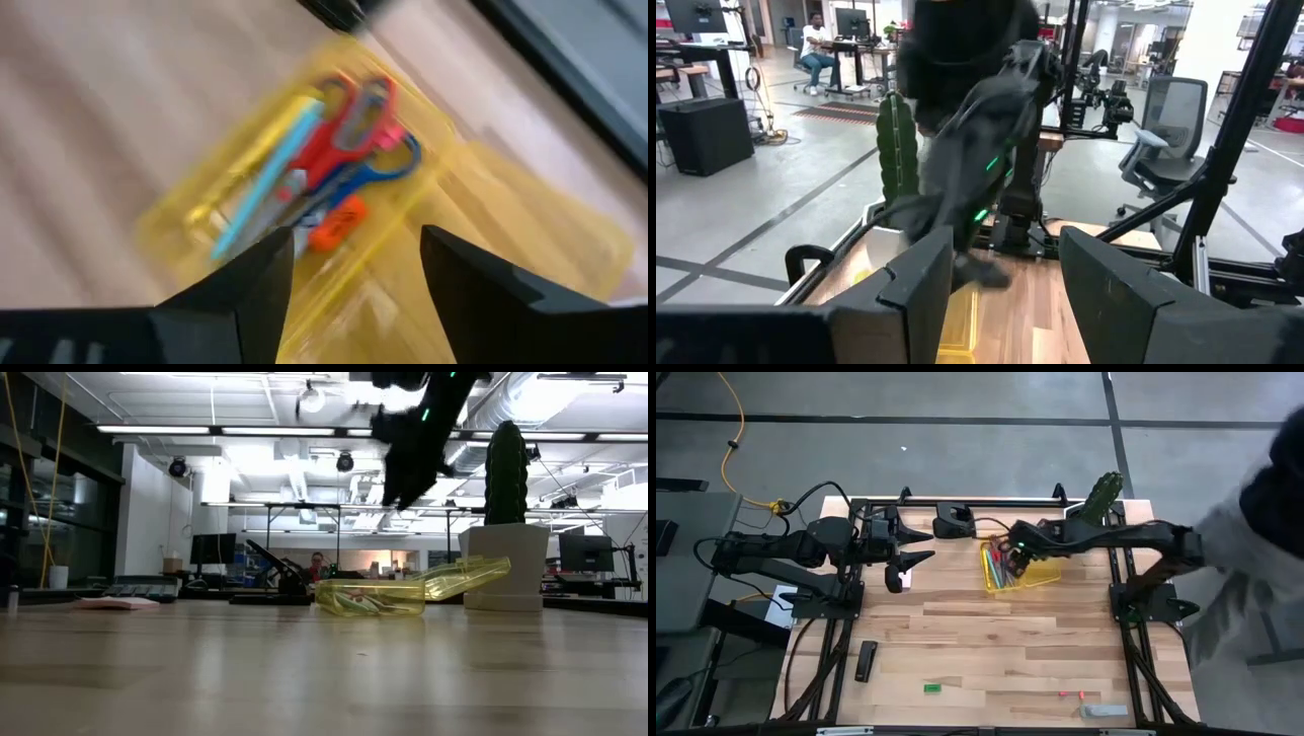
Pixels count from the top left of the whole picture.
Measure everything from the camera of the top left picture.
Query: How big is the gap between the gripper tips and the teal pencil at [269, 173]?
A. 12.7in
B. 6.1in
C. 8.8in
D. 4.2in
Result: B
Query: Side offset from my fingertips to the yellow pencil at [243, 166]?
A. 3.1in to the right
B. 3.1in to the left
Result: B
Query: Moving forward 7in along where it's aimed, does the hand stay short of the yellow pencil at [243, 166]?
A. No
B. Yes
Result: A
